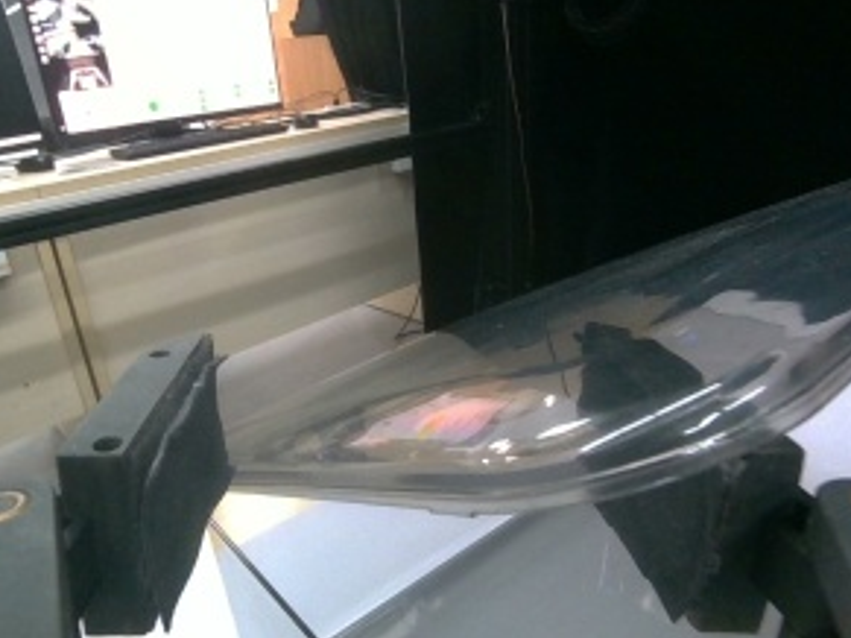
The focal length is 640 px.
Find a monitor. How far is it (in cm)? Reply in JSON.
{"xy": [153, 57], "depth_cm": 153.8}
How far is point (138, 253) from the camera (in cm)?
136.7
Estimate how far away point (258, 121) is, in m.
1.712
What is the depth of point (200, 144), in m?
1.492
